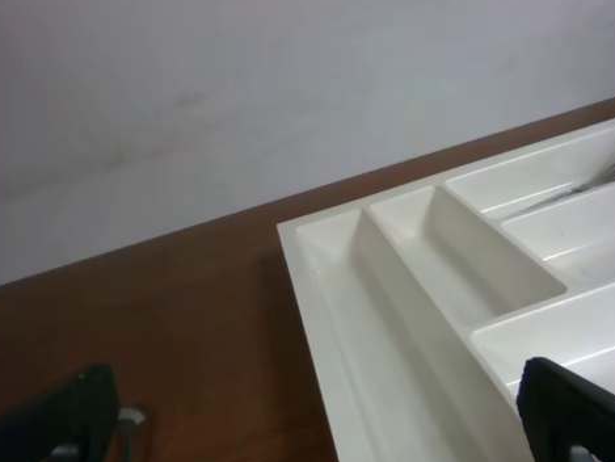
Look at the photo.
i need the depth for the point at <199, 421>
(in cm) Depth: 31.5 cm.
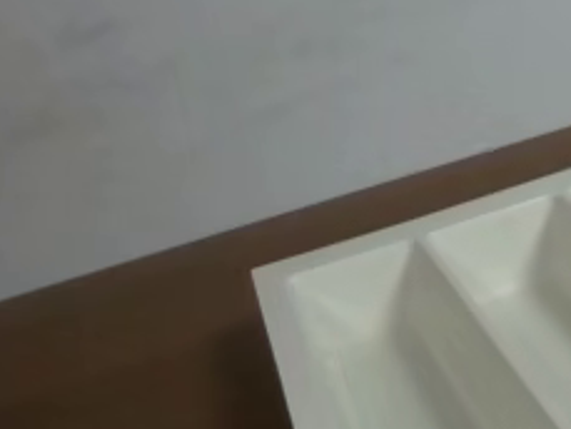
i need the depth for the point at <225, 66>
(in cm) Depth: 58.3 cm.
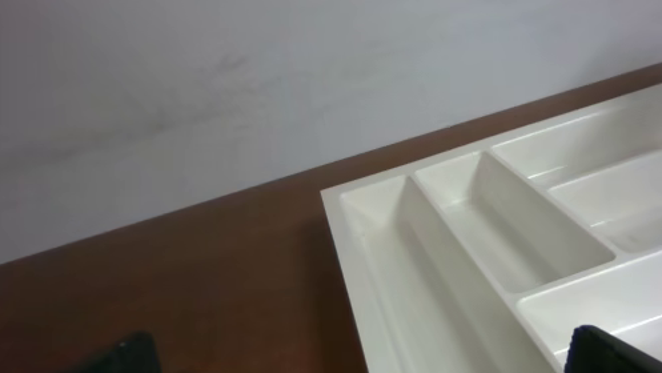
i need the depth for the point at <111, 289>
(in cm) Depth: 49.0 cm.
